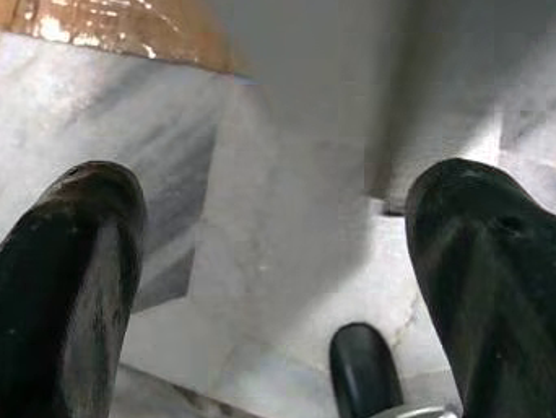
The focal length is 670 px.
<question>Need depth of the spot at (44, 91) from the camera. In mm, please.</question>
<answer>757</answer>
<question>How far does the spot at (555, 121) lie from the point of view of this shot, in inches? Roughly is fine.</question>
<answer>27</answer>
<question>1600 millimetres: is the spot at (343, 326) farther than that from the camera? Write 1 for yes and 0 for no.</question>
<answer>0</answer>
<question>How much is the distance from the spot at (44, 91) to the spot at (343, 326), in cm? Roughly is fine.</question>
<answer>43</answer>
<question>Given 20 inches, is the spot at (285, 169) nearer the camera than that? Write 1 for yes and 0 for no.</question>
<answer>0</answer>
